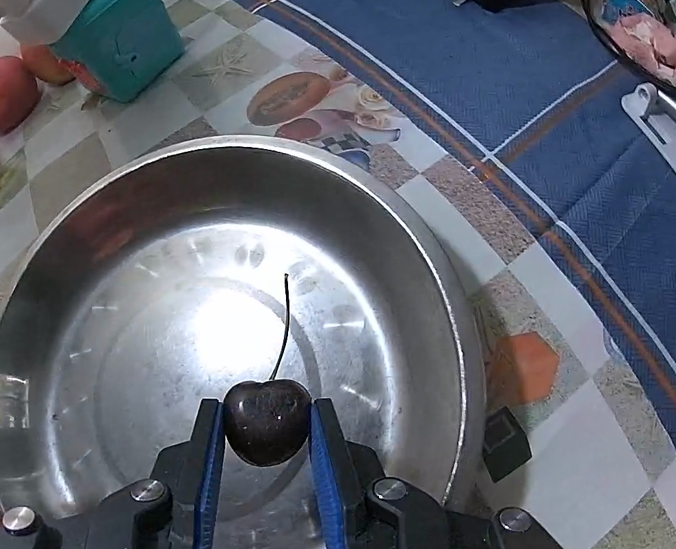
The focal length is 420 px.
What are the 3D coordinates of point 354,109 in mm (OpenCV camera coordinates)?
(12, -92, 222)

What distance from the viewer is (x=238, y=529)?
147mm

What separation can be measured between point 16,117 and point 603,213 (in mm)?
445

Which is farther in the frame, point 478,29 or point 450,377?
point 478,29

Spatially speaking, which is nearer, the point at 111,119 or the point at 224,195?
the point at 224,195

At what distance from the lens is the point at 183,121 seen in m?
0.241

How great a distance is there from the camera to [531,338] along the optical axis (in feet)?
0.533

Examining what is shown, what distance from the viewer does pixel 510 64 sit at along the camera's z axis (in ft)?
0.741

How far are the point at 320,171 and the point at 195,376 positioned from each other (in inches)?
4.13

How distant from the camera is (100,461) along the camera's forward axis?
16.3 centimetres

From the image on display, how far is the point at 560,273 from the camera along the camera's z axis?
171 mm

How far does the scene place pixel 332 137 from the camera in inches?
8.50

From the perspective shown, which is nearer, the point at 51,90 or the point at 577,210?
the point at 577,210

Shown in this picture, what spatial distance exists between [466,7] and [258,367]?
28.4 centimetres

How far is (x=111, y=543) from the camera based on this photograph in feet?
0.171

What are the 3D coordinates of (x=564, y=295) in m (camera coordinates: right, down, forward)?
(0.102, 0.007, 0.167)

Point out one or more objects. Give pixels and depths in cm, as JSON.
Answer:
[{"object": "dark cherry", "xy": [267, 422], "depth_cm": 10.9}]

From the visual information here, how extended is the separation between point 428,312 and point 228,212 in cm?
10.9
